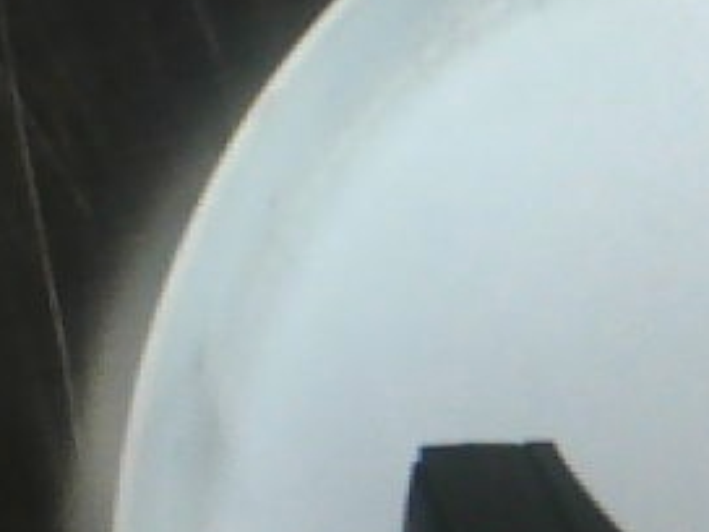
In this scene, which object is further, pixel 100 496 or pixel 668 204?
pixel 668 204

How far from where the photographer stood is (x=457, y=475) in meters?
0.105

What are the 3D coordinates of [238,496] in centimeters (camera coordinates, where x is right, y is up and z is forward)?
(-1.3, -2.6, 14.4)

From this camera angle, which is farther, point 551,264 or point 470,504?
point 551,264

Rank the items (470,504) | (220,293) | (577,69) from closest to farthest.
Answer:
(470,504), (220,293), (577,69)

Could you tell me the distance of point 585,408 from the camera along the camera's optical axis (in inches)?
6.33

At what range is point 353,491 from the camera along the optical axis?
0.487 ft

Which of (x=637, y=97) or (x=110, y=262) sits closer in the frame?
(x=110, y=262)

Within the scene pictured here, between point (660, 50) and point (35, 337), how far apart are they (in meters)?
0.087

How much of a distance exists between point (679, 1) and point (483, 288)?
4.8 centimetres

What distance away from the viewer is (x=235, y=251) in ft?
0.477

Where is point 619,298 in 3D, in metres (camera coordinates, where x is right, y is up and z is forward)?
(0.032, -0.004, 0.165)

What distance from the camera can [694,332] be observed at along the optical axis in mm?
168

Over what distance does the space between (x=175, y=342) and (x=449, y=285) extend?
0.036 metres

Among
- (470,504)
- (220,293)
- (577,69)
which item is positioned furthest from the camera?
(577,69)

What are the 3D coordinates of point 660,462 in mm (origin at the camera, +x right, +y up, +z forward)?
(36, -23, 163)

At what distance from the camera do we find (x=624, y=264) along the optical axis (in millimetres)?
166

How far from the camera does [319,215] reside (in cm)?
15.3

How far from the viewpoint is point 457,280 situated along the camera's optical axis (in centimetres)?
15.8

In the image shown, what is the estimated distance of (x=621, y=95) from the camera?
0.169m

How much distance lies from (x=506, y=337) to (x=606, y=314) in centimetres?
1.3

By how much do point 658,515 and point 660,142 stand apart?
4.6cm

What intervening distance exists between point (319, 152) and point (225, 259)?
0.018 meters
